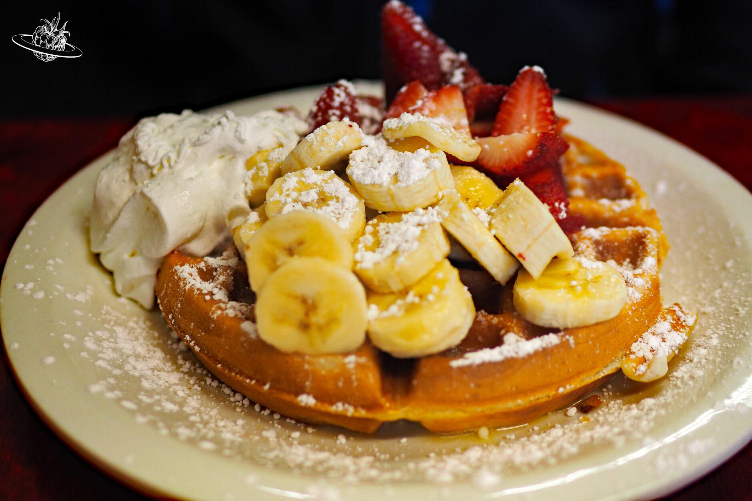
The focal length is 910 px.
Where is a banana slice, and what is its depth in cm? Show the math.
Location: (570, 293)
Endpoints: (514, 299), (626, 287)
Size in pixels = √((626 - 514)² + (299 - 287)²) = 113 px
Actual size ≈ 3.3 cm
Distance = focal length × actual size / size in pixels = 910 × 3.3 / 113 = 26.6 cm
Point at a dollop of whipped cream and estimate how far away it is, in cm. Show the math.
Location: (177, 190)
Endpoints: (101, 260), (275, 111)
Size in pixels = √((275 - 101)² + (260 - 111)²) = 229 px
Actual size ≈ 7.9 cm
Distance = focal length × actual size / size in pixels = 910 × 7.9 / 229 = 31.4 cm
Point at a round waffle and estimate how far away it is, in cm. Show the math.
Location: (453, 371)
Endpoints: (209, 367), (657, 292)
Size in pixels = √((657 - 209)² + (367 - 292)²) = 454 px
Actual size ≈ 13.7 cm
Distance = focal length × actual size / size in pixels = 910 × 13.7 / 454 = 27.5 cm
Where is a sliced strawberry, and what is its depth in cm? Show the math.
Location: (520, 152)
Endpoints: (477, 157), (569, 146)
Size in pixels = √((569 - 477)² + (157 - 146)²) = 93 px
Actual size ≈ 3.1 cm
Distance = focal length × actual size / size in pixels = 910 × 3.1 / 93 = 30.3 cm
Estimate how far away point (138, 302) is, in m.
0.324
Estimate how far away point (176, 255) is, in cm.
30.6
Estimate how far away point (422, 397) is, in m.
0.264
